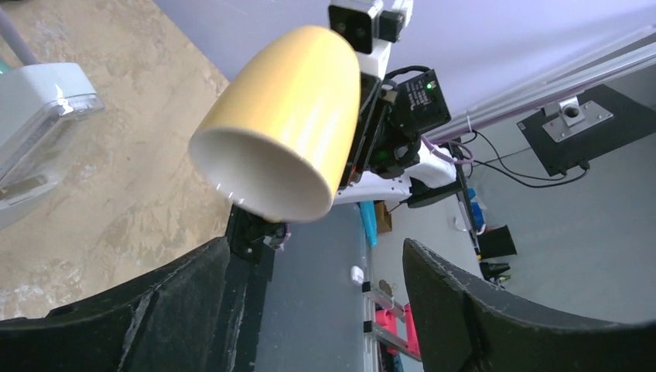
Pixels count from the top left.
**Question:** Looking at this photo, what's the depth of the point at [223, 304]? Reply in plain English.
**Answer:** From where the picture was taken, the point at [223, 304] is about 521 mm away.

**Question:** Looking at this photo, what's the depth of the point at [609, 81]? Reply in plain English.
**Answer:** From where the picture was taken, the point at [609, 81] is about 761 mm away.

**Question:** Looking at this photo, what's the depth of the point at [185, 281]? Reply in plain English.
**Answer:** From where the picture was taken, the point at [185, 281] is about 101 mm away.

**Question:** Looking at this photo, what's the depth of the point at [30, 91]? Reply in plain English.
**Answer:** From where the picture was taken, the point at [30, 91] is about 206 mm away.

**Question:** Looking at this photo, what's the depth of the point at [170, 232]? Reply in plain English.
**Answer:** From where the picture was taken, the point at [170, 232] is about 481 mm away.

